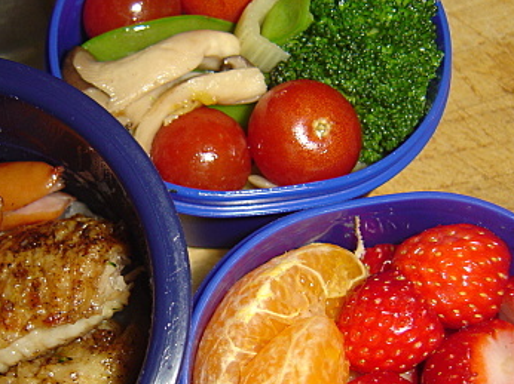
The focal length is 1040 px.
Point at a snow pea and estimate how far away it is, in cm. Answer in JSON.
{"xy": [149, 34], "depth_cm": 31.6}
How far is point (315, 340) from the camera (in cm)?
25.4
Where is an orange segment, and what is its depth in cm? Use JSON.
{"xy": [263, 320], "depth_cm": 26.3}
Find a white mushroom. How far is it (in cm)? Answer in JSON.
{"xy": [153, 64], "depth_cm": 30.2}
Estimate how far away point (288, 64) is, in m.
0.309
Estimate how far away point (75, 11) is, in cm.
32.6
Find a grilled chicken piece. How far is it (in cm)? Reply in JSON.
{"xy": [25, 301], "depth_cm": 24.7}
